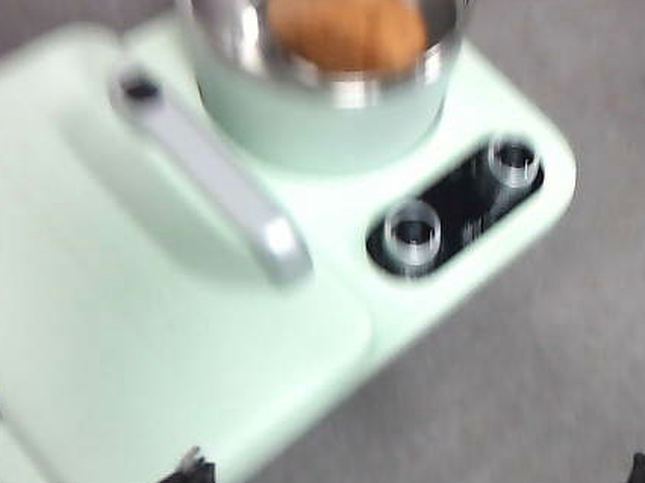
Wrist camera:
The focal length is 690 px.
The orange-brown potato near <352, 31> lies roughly 29.9cm from the fingertips.
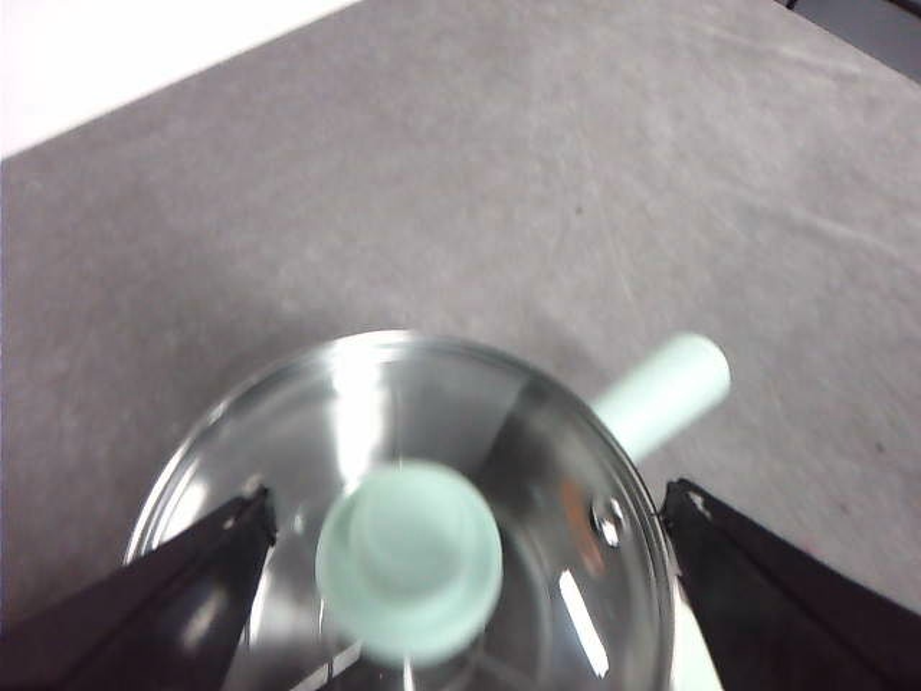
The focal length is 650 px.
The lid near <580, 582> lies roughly 10.2cm from the fingertips.
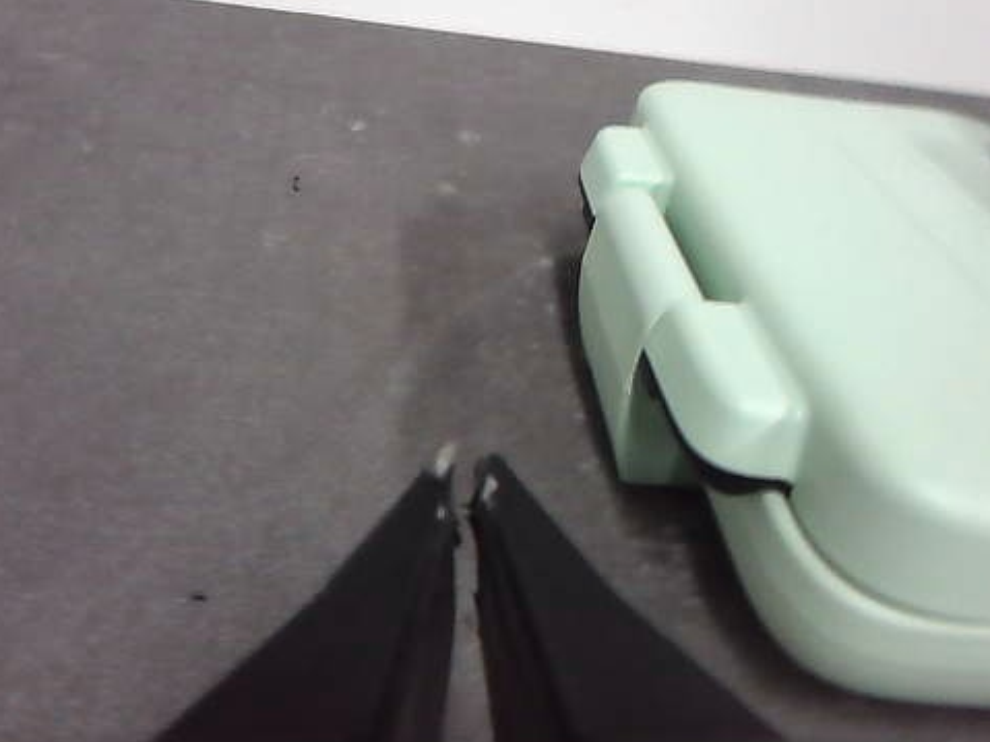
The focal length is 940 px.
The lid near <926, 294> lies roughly 19.8cm from the fingertips.
